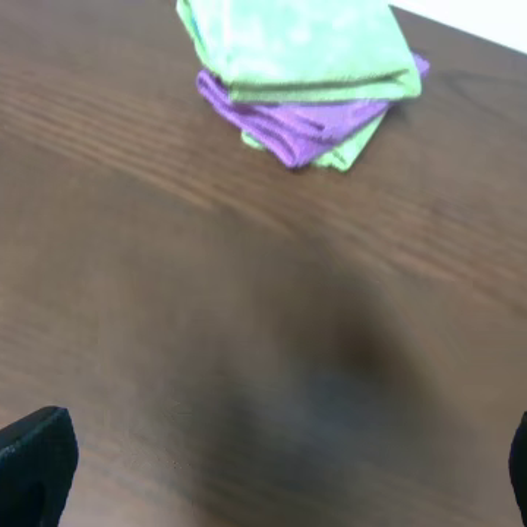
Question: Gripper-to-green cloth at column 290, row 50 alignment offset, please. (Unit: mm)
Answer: 1 right / 61 up

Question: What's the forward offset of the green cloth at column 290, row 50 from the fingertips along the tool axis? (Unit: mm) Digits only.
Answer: 272

